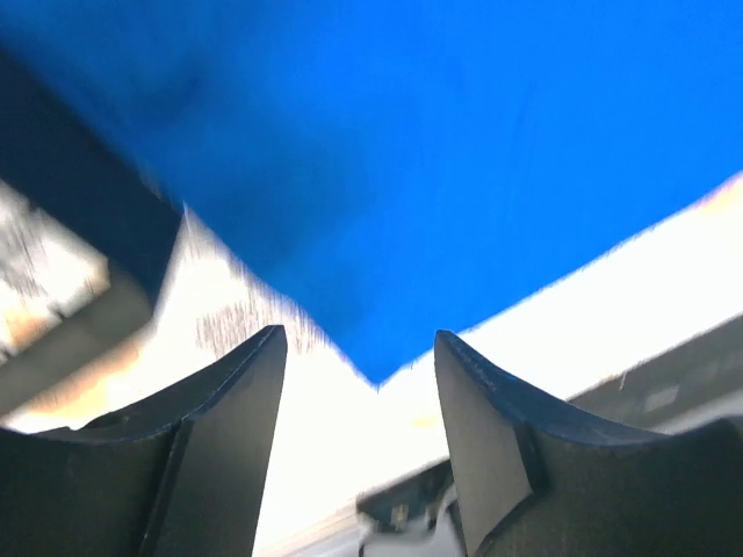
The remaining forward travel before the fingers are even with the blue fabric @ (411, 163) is 80 millimeters.
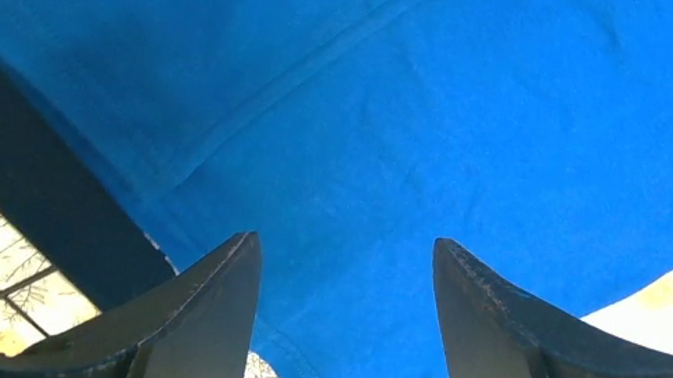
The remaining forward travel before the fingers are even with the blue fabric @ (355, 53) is 100 millimeters.
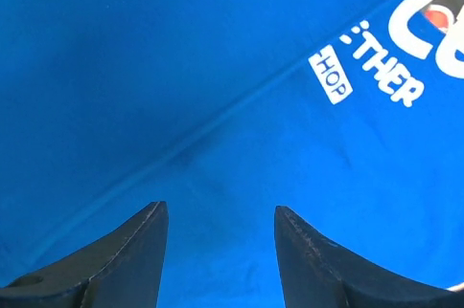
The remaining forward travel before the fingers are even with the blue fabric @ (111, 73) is 56 millimeters.
